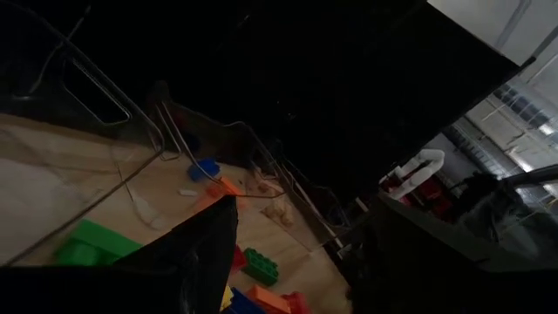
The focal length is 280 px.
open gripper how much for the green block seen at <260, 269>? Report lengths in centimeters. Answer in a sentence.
The physical width of the green block seen at <260, 269> comes out to 3.5 cm.
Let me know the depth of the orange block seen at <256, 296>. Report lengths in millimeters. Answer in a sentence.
Along the camera's viewing axis, the orange block seen at <256, 296> is 366 mm out.
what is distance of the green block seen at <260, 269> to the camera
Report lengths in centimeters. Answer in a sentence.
The distance between the lens and the green block seen at <260, 269> is 42.3 cm.
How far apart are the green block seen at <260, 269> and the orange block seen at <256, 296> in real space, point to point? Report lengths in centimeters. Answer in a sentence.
The segment joining the green block seen at <260, 269> and the orange block seen at <256, 296> has a length of 5.9 cm.
